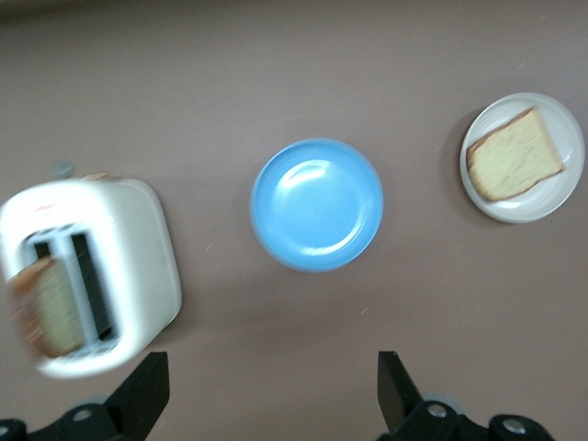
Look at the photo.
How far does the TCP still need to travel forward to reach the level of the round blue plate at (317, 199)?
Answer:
40.0 centimeters
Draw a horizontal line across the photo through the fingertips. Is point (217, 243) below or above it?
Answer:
above
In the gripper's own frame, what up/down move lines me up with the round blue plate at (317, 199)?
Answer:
up by 6.6 centimeters
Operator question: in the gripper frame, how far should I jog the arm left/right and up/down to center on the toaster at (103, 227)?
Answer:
left by 20.5 centimeters, then up by 3.9 centimeters
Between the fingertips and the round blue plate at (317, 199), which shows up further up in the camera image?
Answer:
the round blue plate at (317, 199)
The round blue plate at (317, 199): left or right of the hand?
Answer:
right
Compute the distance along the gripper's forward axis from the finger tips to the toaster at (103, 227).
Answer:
23.3 centimeters
